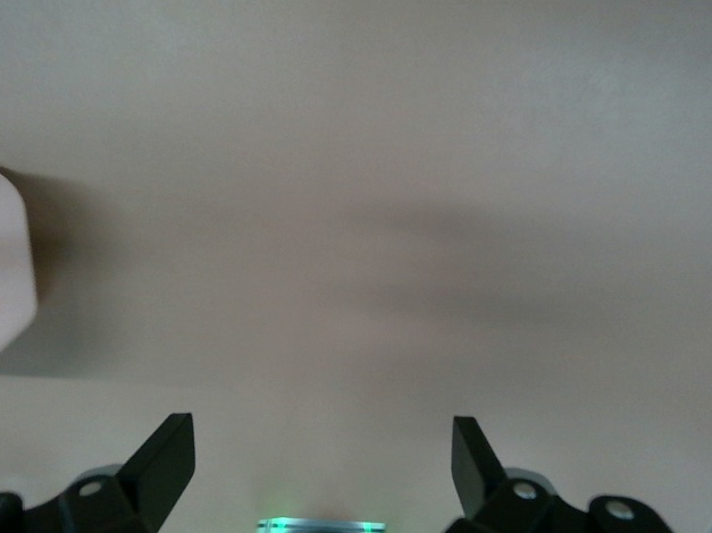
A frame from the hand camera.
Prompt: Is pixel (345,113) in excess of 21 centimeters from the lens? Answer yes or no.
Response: Yes

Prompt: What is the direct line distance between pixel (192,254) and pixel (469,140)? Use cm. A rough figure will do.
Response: Around 34 centimeters, point to point.

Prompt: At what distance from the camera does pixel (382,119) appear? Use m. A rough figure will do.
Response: Pixel (382,119) sits about 0.47 meters away.

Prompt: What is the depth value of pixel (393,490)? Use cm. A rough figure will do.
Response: The camera is 66 centimeters from pixel (393,490).

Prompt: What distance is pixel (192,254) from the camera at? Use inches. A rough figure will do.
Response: 20 inches from the camera.

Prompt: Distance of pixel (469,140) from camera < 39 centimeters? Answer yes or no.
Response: No

